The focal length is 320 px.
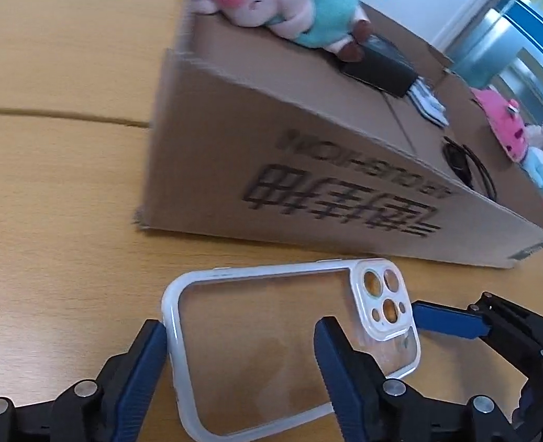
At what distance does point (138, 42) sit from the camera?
227 mm

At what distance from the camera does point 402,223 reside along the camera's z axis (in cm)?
16.9

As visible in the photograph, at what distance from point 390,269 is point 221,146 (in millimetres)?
138

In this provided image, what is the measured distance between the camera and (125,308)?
0.125 m

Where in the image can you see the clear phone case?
(284, 348)

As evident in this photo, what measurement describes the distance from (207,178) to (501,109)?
703 millimetres

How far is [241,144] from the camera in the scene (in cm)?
10.4

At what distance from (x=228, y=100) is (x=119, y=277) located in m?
0.092

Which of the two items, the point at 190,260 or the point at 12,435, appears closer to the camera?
the point at 12,435

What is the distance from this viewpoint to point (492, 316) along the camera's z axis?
6.50 inches

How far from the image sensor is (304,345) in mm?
155

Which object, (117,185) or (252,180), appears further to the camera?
(117,185)

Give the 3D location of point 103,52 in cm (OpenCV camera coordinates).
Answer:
(-12.7, -13.5, 20.3)

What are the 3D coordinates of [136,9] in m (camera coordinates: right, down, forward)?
(-0.131, -0.221, 0.258)

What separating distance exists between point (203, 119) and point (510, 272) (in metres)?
0.439

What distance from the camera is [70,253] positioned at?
0.125 meters

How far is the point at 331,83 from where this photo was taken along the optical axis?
0.316 metres

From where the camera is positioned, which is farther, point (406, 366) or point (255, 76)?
point (255, 76)
